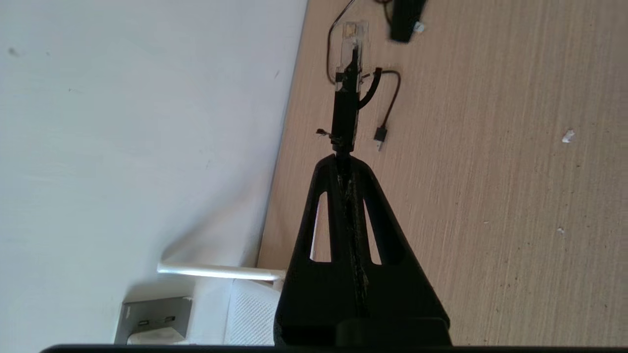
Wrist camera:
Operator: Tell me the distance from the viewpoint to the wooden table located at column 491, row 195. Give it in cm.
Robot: 30.0
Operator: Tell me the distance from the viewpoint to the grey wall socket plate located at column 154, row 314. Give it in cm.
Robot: 39.7
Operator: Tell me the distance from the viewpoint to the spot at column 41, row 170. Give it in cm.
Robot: 31.9
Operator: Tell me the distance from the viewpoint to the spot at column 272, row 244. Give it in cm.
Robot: 47.8
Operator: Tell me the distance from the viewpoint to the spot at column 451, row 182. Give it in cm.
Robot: 32.6
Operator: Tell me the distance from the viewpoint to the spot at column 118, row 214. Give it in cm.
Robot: 36.9
